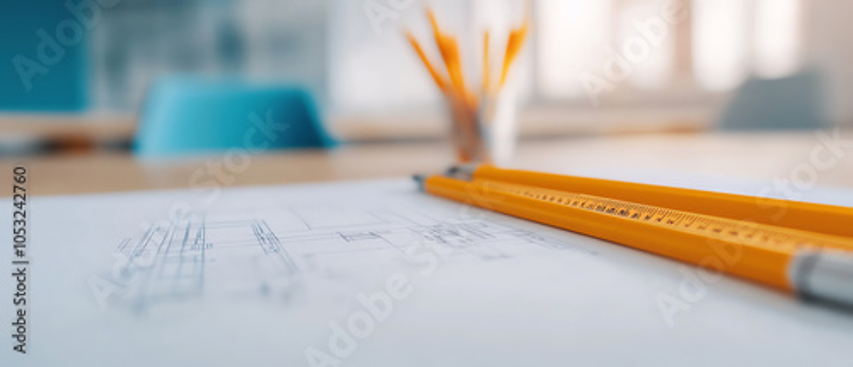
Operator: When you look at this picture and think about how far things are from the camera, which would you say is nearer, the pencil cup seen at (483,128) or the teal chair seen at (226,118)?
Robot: The pencil cup is closest.
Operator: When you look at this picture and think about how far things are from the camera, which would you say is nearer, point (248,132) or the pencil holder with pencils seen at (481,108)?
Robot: The pencil holder with pencils seen at (481,108) is closest.
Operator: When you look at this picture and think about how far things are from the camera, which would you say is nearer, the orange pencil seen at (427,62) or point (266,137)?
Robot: The orange pencil seen at (427,62) is closest.
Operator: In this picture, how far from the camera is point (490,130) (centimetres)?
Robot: About 113.1 cm.
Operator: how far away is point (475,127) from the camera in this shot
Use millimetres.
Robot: I'd estimate 1128 mm.
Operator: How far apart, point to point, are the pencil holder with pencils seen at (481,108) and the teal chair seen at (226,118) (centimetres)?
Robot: Just about 75.1 cm.
